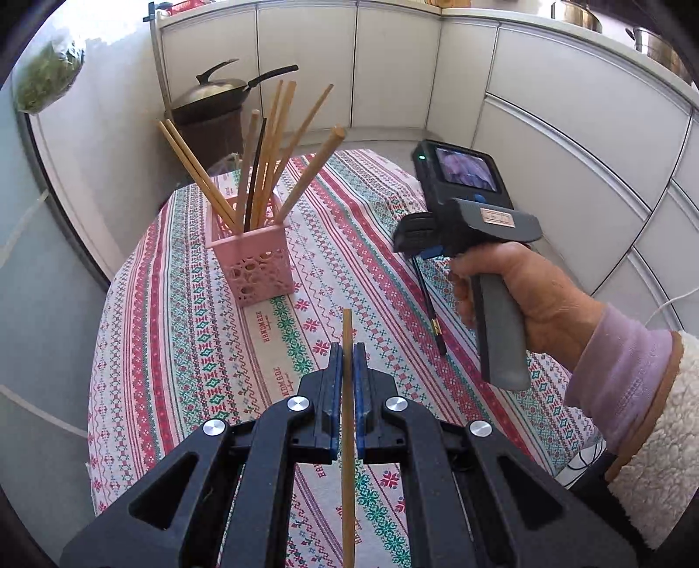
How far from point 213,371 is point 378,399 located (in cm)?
21.5

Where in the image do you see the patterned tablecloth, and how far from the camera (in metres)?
(175, 350), 0.243 metres

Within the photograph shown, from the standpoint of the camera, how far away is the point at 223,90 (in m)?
0.612

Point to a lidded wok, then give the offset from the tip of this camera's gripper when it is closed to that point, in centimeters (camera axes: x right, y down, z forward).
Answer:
(210, 94), offset (-43.1, -62.7, 46.4)

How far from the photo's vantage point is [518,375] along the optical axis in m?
0.141

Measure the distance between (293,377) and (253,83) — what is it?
2.845ft

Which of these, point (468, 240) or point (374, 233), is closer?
point (468, 240)

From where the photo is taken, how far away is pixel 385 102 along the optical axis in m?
1.034

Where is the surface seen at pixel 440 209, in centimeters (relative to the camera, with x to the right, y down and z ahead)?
(6.1, -5.1, 17.1)

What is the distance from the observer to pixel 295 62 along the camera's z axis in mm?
794

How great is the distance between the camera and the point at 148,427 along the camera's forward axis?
0.605 ft

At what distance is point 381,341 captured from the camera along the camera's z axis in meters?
0.266

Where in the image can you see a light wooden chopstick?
(347,323)

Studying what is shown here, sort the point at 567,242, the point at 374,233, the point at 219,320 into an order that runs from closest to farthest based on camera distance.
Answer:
1. the point at 219,320
2. the point at 374,233
3. the point at 567,242

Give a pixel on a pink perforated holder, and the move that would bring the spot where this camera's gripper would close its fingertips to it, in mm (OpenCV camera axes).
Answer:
[258,262], offset (-87, -57, 118)

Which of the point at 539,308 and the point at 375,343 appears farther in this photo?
the point at 375,343

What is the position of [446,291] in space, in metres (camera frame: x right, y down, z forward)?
(0.116, 0.007, 0.308)

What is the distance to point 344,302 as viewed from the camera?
0.966 ft

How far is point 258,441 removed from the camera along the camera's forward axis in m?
0.057

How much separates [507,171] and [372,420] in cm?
99.2

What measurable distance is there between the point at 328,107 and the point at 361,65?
9.78 inches
